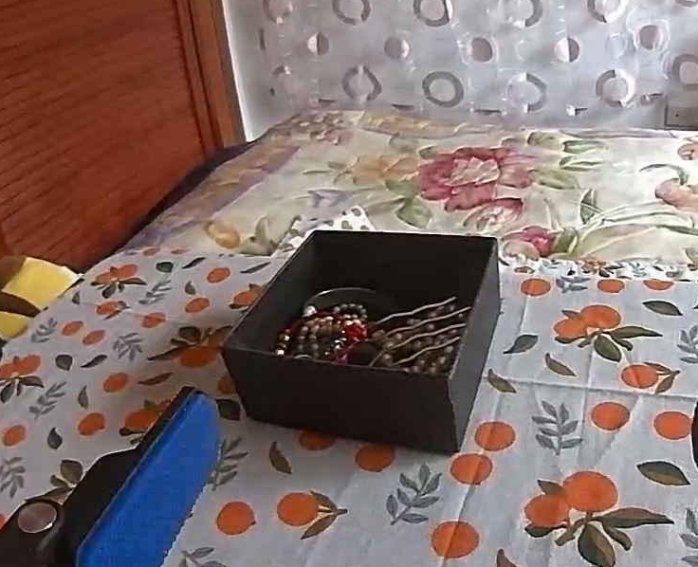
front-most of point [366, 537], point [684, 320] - Point [366, 537]
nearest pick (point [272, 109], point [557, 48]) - Point [557, 48]
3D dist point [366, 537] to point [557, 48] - 203.0 cm
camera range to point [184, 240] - 100.9 cm
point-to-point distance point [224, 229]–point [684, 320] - 86.9 cm
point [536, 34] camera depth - 189.0 cm
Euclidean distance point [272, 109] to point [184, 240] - 159.4 cm
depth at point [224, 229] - 106.7 cm
